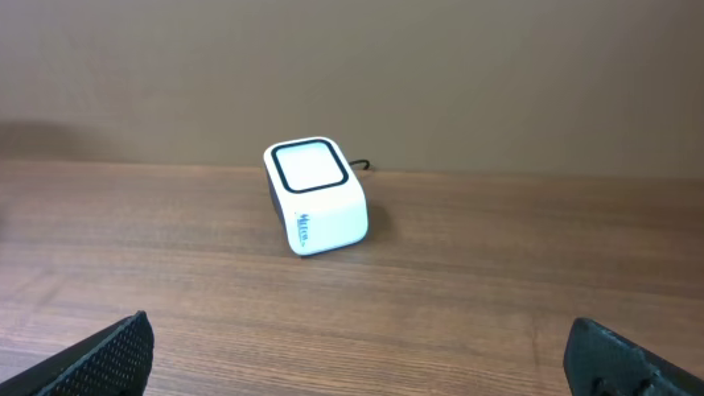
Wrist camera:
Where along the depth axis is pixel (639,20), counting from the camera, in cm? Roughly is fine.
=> Roughly 48cm.
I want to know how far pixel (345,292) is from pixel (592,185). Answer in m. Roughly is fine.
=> Approximately 0.38m.
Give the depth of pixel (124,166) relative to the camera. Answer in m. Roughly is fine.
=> Depth: 0.71m.
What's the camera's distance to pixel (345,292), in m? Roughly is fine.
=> That's 0.40m.
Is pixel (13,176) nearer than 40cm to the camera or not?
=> no
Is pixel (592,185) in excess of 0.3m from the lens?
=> yes
